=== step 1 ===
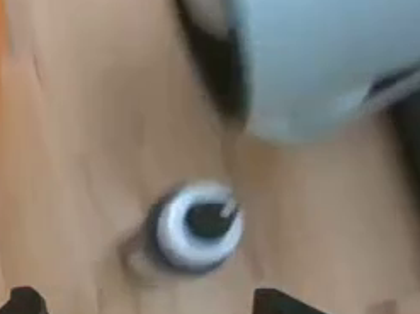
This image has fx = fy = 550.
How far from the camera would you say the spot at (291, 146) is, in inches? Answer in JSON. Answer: {"answer_in": 12.4}
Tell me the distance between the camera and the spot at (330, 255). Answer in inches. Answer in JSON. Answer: {"answer_in": 12.0}
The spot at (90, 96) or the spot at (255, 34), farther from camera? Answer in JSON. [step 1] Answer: {"answer": "spot at (90, 96)"}
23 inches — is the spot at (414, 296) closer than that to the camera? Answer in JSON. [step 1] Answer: {"answer": true}
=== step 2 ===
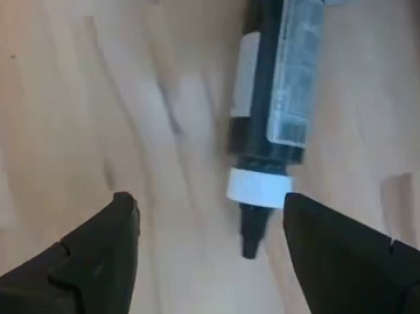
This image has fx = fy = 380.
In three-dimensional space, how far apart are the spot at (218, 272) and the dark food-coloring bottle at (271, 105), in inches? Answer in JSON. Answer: {"answer_in": 3.4}
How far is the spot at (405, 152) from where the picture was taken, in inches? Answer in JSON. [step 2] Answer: {"answer_in": 8.3}
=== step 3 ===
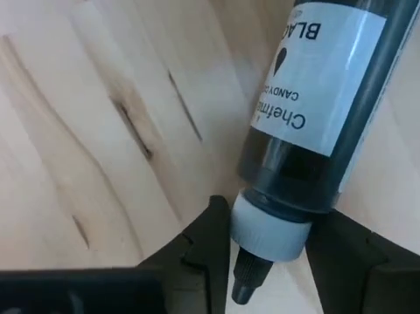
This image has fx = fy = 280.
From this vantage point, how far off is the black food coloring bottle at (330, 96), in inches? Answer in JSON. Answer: {"answer_in": 2.8}
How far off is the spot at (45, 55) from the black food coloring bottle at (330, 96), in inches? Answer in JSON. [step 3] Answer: {"answer_in": 3.9}
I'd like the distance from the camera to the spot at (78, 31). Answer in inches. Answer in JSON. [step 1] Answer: {"answer_in": 11.8}
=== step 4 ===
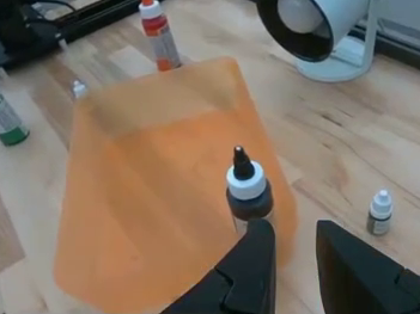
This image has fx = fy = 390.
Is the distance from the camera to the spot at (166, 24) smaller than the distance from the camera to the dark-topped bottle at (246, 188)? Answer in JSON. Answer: {"answer": false}
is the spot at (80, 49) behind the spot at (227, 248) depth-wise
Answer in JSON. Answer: {"answer": true}
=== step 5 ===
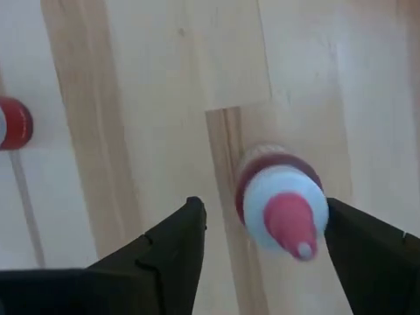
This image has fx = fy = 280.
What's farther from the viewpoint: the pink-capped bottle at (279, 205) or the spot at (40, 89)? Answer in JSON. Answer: {"answer": "spot at (40, 89)"}
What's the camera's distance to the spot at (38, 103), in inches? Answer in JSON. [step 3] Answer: {"answer_in": 4.3}
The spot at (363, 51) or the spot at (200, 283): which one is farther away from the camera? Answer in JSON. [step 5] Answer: {"answer": "spot at (200, 283)"}
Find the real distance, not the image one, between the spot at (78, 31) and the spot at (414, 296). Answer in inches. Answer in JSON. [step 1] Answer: {"answer_in": 9.0}
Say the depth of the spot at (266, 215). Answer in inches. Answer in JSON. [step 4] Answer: {"answer_in": 11.6}
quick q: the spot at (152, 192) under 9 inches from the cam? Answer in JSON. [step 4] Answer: {"answer": false}
